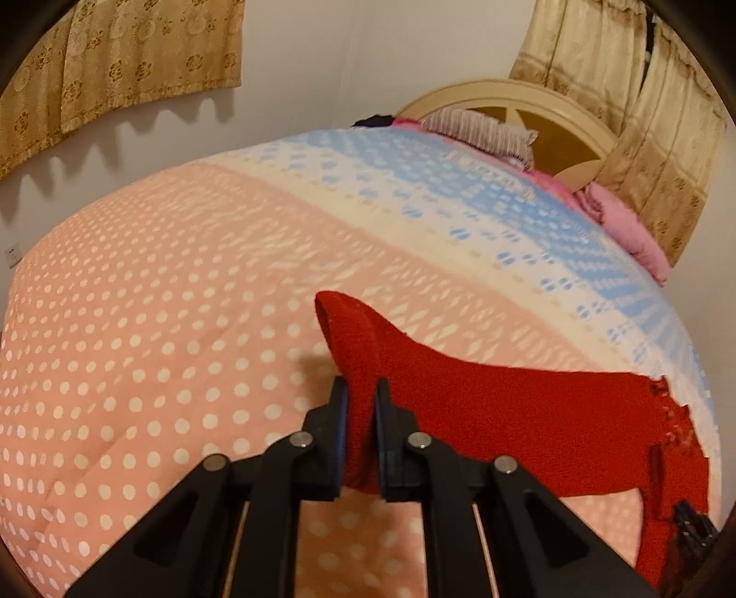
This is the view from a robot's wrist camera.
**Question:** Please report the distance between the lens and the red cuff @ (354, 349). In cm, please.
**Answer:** Maybe 12.4 cm.

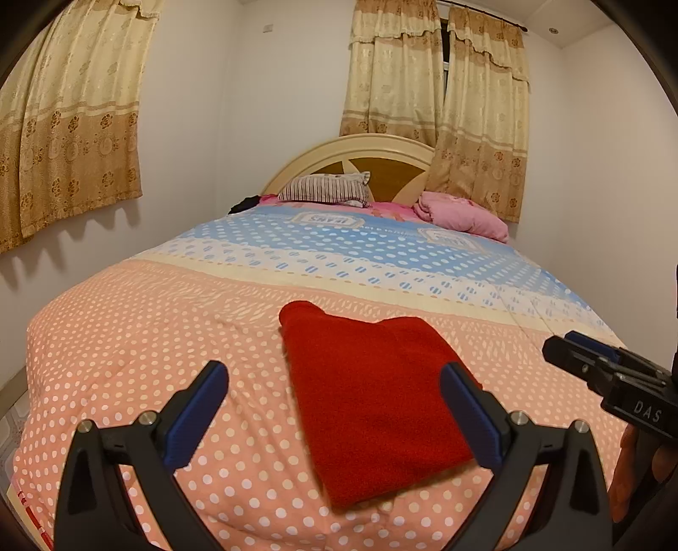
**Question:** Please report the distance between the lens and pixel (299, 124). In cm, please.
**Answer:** Maybe 176.1 cm.

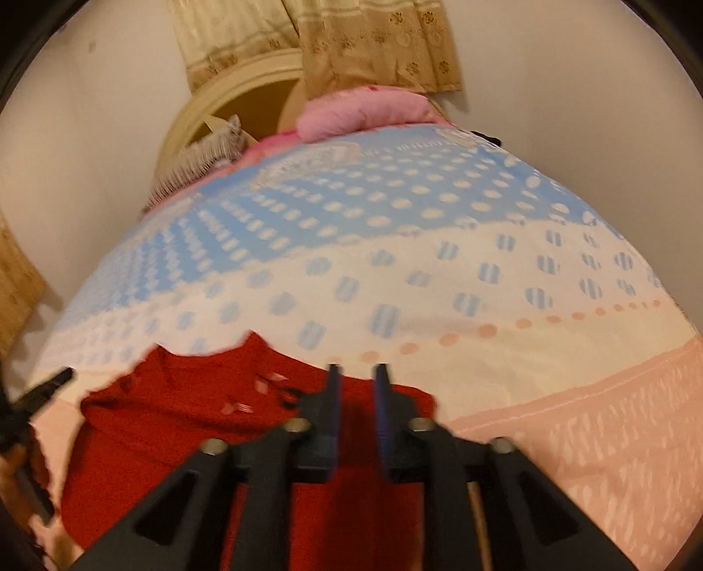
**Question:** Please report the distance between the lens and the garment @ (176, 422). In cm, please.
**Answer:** Maybe 18.8 cm.

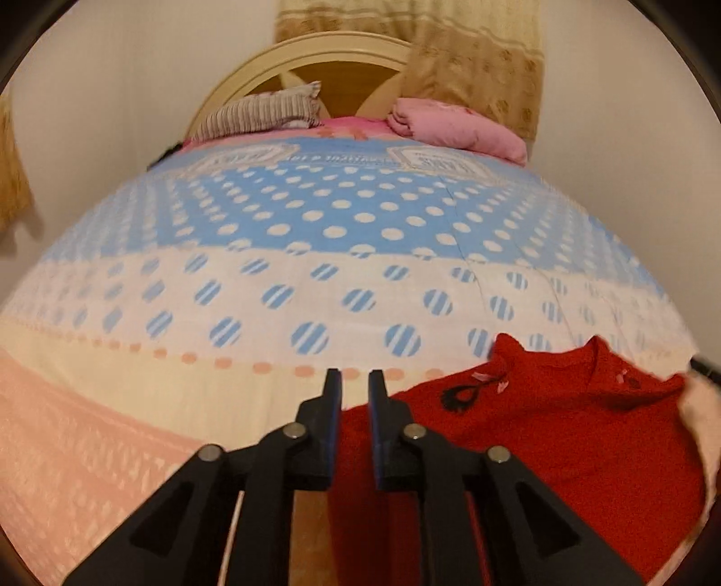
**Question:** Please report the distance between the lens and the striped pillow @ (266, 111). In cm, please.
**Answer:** Maybe 97.4 cm.

